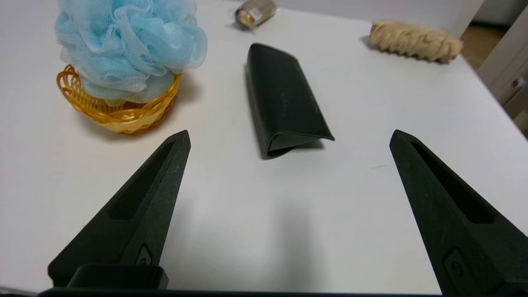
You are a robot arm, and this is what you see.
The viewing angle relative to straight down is 43 degrees.
